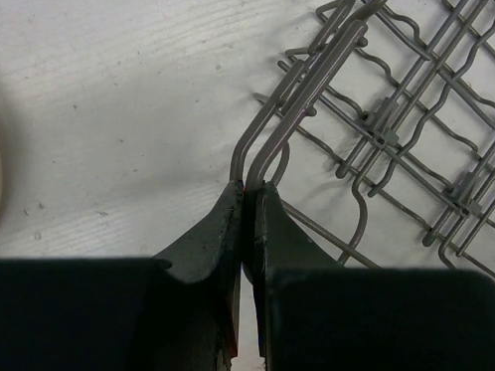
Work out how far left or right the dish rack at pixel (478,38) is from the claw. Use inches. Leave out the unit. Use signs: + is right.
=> 6
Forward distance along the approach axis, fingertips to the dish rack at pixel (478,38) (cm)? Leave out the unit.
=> 13
